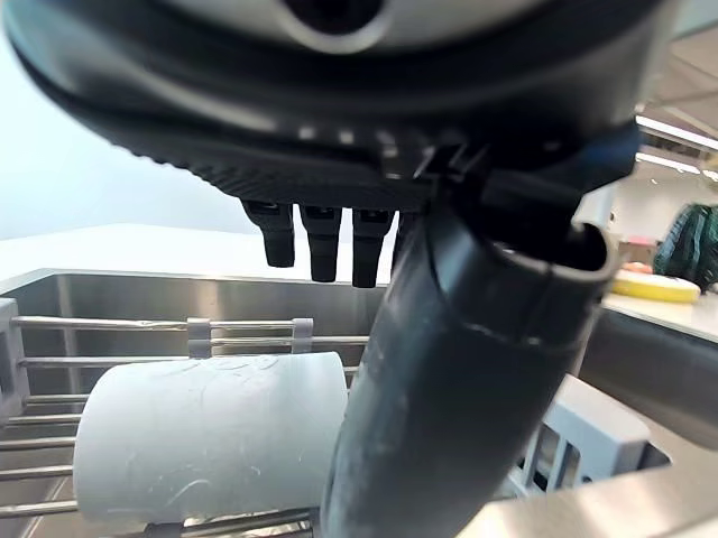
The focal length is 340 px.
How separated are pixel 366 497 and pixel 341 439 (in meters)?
0.01

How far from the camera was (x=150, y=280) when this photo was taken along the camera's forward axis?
386 mm

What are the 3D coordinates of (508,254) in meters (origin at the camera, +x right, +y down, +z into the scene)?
(0.020, -0.004, 0.051)

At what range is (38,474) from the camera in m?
0.16

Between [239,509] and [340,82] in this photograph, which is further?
[239,509]

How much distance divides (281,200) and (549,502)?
13.2 cm

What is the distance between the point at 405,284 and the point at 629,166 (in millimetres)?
41

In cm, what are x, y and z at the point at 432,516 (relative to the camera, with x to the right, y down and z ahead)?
(1.2, 4.9, 7.3)

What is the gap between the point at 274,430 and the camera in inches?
6.02

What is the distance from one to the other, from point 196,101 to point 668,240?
1159 mm

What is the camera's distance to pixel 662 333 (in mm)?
435

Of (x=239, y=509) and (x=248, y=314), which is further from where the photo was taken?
(x=248, y=314)

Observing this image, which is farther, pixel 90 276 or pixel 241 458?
pixel 90 276

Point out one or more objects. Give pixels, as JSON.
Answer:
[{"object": "pale cup", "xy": [212, 436]}]

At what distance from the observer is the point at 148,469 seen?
0.14 metres

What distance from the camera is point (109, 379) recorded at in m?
0.16

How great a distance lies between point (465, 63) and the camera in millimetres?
45

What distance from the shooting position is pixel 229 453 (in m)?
0.14
